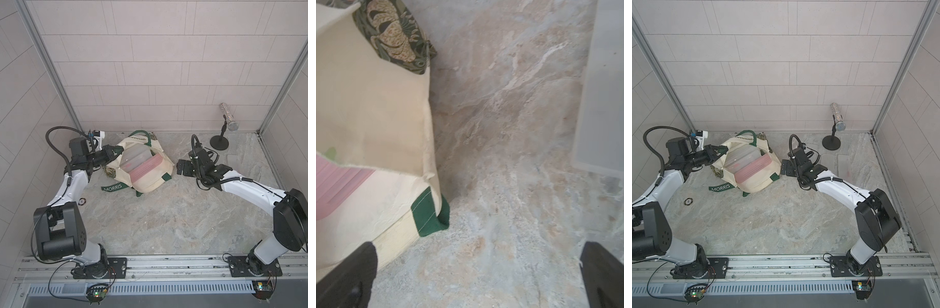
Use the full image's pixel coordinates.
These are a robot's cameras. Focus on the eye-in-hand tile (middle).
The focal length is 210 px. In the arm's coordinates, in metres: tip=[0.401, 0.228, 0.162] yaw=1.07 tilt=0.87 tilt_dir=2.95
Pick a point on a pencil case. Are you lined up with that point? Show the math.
Pencil case: pixel (316, 188)
Where the gripper would land if lowered straight down: (528, 228)
Offset right in the image ≈ -0.261 m
Offset up in the image ≈ 0.040 m
Image right, in the arm's axes = (cos(yaw), sin(yaw)) = (cos(1.07), sin(1.07)) = (0.480, 0.877)
Image up, in the arm's axes = (-sin(yaw), cos(yaw)) = (-0.877, 0.480)
Move = offset right × image right + offset up × image up = -0.261 × (0.480, 0.877) + 0.040 × (-0.877, 0.480) = (-0.160, -0.210) m
Target = tip + move = (0.401, 0.228) + (-0.160, -0.210) = (0.241, 0.018) m
Length of the move = √((-0.160)² + (-0.210)²) = 0.264 m
Lined up (within 0.02 m)? 0.264 ≥ 0.02, so no
